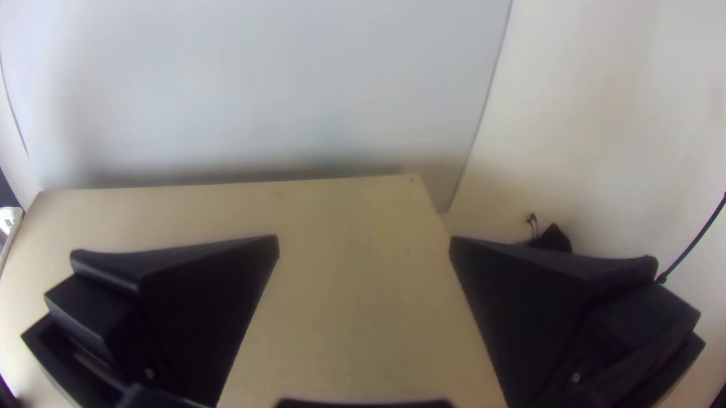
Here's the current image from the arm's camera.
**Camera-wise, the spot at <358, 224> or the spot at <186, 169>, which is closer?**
the spot at <358, 224>

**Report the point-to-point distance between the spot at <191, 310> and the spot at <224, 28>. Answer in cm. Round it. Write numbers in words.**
sixty-five centimetres

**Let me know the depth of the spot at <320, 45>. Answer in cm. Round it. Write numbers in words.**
fifty-six centimetres

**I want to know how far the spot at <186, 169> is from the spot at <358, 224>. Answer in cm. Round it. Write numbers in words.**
fifty-eight centimetres

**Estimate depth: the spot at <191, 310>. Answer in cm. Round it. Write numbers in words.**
six centimetres

